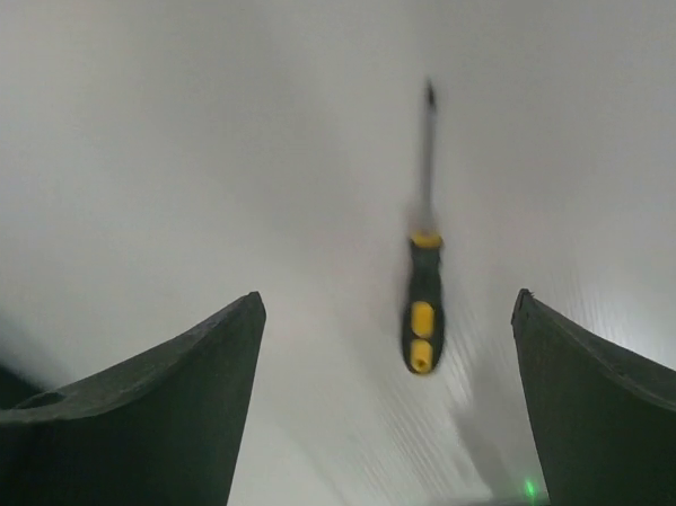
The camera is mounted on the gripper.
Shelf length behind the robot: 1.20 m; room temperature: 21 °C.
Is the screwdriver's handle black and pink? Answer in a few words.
No, it's black and yellow.
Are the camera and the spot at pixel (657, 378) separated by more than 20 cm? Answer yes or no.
No.
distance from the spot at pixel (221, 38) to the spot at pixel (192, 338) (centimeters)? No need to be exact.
16 cm.
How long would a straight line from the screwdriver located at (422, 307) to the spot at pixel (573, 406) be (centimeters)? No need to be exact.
16 cm.
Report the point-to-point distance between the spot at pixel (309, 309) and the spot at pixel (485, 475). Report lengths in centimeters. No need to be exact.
18 cm.
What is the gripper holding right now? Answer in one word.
Nothing
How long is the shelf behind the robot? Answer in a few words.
1.20 m
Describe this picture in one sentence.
A screwdriver with a black and yellow handle lies on a pale, plain surface, with two dark gripper fingers at the lower edges of the view.
